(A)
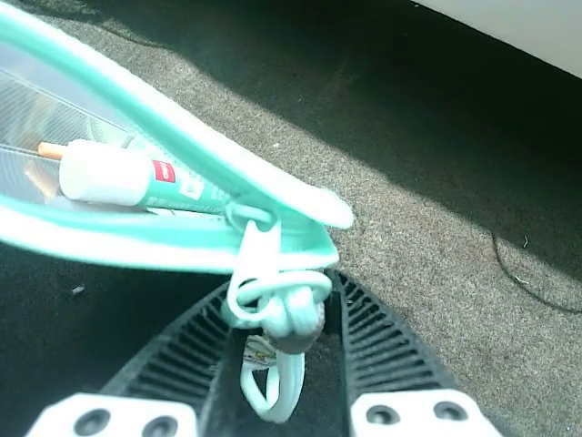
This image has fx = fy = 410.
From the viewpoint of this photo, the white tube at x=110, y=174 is 134 mm away.
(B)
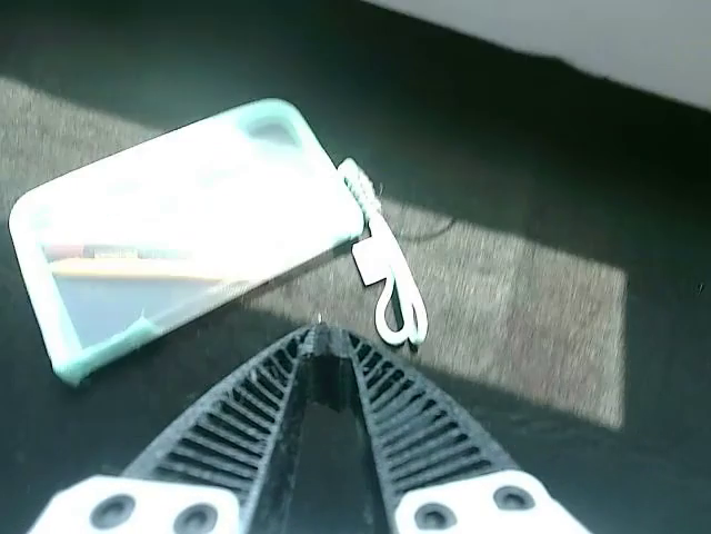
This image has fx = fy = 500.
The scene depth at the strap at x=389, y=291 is 366 mm.
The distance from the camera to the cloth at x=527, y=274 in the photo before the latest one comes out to 271 mm.
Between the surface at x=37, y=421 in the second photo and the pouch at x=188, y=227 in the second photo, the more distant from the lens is the pouch at x=188, y=227 in the second photo.
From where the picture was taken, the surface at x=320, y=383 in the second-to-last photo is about 240 mm away.
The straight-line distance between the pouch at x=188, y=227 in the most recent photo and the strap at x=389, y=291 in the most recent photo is 154 mm.
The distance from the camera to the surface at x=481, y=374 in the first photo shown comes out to 245 mm.
